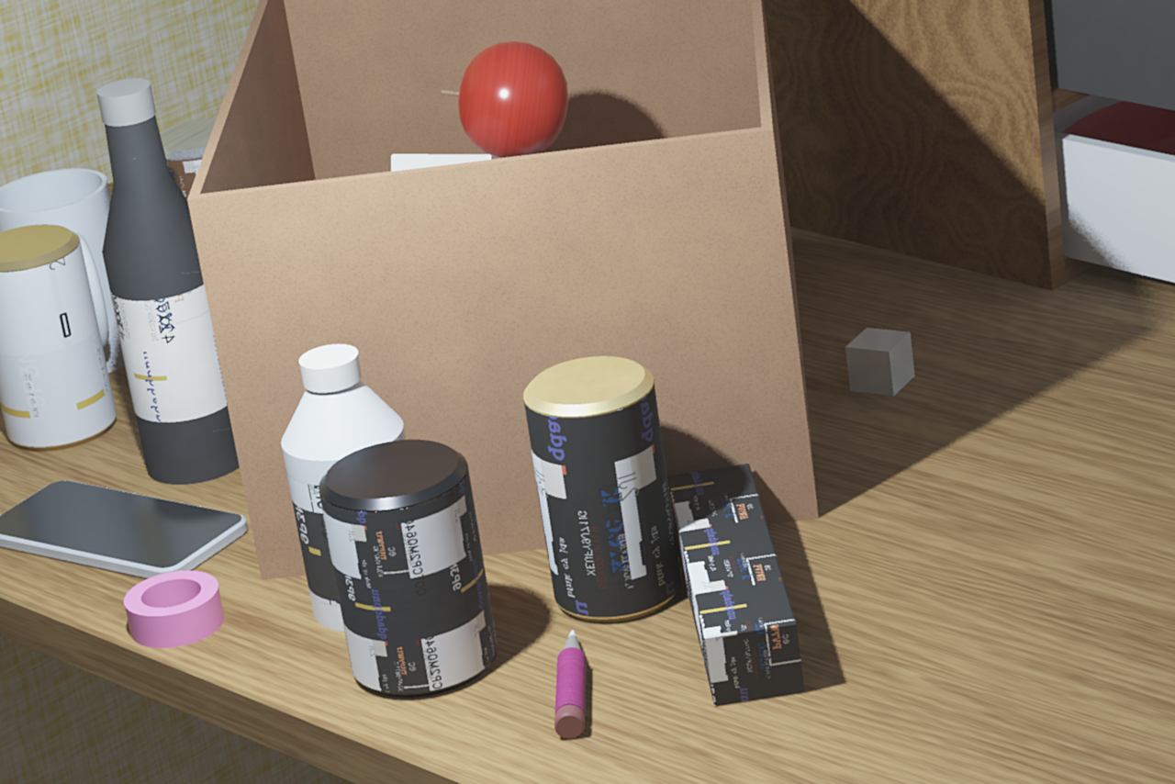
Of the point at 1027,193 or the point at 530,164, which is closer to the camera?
the point at 530,164

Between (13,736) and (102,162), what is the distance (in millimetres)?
426

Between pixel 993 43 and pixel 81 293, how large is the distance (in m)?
0.556

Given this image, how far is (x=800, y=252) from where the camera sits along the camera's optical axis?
2126mm

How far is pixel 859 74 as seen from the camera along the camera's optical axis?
2.068 m

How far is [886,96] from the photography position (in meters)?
2.058

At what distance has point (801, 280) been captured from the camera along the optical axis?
2.083m

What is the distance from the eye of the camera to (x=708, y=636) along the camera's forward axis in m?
1.597

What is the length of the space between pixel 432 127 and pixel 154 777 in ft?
2.256

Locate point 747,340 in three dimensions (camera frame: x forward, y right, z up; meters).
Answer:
(1.739, 0.083, 0.027)

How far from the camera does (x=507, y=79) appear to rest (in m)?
1.906

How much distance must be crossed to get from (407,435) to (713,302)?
0.582ft

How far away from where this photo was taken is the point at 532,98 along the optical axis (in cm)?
190.7

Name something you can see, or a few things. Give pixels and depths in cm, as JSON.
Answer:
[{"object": "can", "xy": [408, 567], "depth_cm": 162.6}]

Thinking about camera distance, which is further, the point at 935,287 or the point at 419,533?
the point at 935,287

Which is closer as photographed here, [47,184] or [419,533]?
[419,533]

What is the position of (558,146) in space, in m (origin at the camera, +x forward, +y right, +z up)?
(2.117, -0.018, 0.155)

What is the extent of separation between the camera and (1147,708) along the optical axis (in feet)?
5.108
